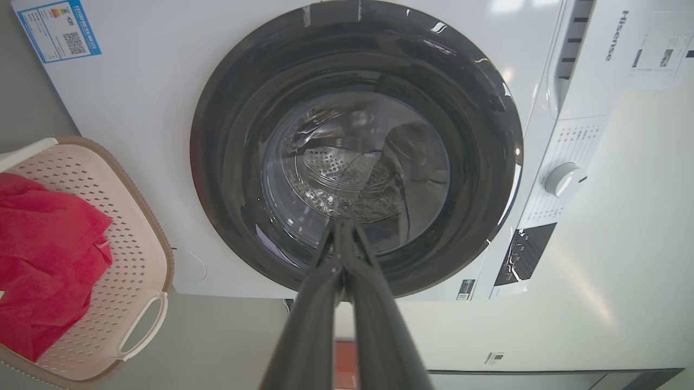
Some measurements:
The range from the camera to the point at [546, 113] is 16.0 in.
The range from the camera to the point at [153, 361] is 25.4 in.
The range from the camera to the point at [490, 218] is 17.7 in.
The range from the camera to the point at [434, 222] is 18.9 in.
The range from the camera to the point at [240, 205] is 18.9 in.
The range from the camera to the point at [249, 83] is 14.8 in.
